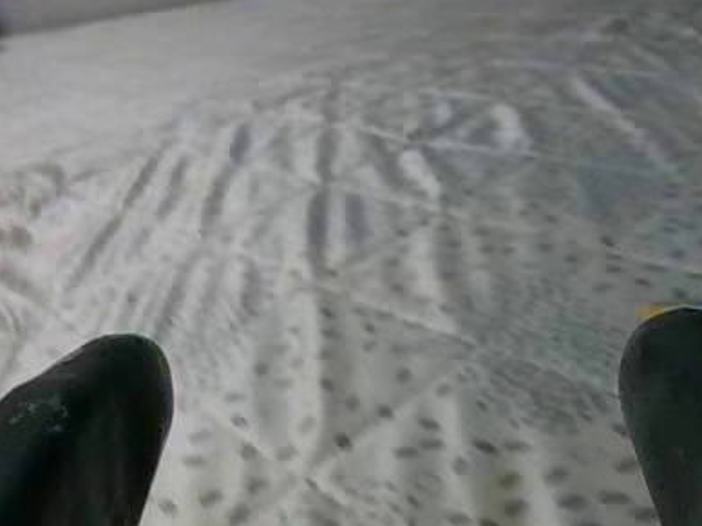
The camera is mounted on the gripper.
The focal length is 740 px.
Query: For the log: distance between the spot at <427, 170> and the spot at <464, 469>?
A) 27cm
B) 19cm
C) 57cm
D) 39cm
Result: A)
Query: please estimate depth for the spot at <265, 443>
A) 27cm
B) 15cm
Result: A)
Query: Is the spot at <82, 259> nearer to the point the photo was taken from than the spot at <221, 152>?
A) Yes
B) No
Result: A)
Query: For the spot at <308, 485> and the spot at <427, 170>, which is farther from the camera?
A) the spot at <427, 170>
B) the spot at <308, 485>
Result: A)
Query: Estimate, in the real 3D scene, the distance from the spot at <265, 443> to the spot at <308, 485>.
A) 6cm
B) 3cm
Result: B)
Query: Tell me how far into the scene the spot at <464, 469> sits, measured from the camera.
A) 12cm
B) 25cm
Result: B)
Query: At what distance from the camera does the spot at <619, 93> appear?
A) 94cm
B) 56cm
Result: B)
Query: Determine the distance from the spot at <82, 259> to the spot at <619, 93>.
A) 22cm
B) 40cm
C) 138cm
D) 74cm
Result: B)
